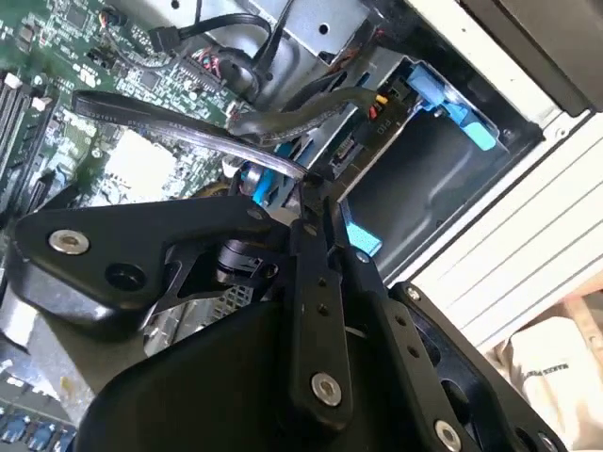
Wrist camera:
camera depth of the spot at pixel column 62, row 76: 28cm
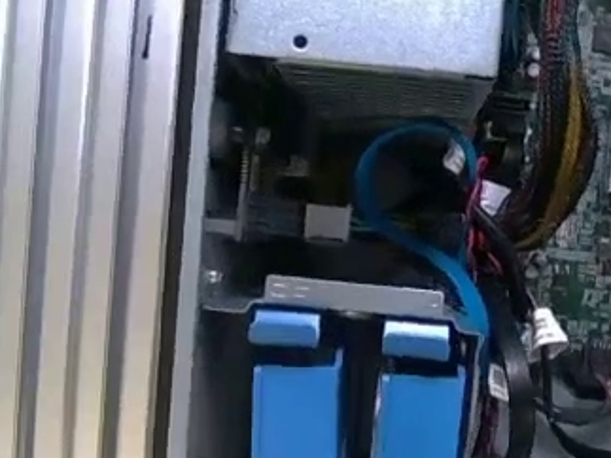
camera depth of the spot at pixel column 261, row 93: 20cm
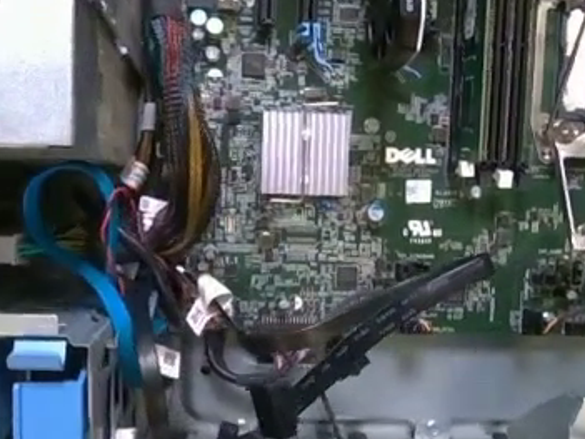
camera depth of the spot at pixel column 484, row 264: 22cm
